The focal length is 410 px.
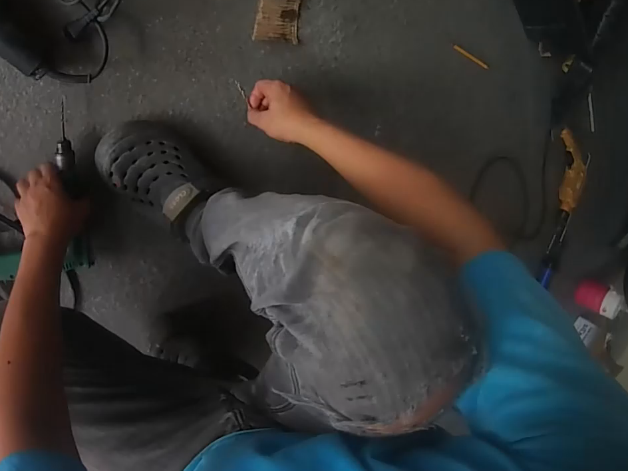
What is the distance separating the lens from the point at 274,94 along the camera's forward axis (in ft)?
1.647

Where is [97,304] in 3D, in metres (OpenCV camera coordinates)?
(-0.350, 0.119, 0.593)

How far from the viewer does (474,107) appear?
83.3 centimetres

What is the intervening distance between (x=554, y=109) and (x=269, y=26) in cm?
87.3

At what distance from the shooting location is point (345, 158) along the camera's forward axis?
435 mm

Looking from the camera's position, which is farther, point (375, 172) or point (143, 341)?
point (143, 341)

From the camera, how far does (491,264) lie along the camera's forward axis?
290 mm

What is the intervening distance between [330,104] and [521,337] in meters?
0.536

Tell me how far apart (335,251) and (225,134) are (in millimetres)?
424

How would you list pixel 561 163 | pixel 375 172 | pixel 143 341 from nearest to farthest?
pixel 375 172 < pixel 143 341 < pixel 561 163

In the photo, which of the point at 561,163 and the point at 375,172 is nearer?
the point at 375,172

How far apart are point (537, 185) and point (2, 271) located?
1264mm

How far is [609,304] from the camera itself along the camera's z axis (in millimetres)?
1325

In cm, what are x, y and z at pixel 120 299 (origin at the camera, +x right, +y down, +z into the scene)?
(-31.7, 11.0, 61.3)

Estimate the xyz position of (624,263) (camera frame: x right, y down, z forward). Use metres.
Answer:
(1.438, 0.159, 1.481)

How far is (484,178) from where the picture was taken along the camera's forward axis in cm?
93.3

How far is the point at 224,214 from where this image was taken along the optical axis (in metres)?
0.416

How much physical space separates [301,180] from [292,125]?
0.234 metres

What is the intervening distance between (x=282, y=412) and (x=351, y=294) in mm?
224

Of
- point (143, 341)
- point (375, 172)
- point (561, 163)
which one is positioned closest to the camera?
point (375, 172)

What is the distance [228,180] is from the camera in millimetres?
613

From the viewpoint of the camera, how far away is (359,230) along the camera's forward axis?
243mm
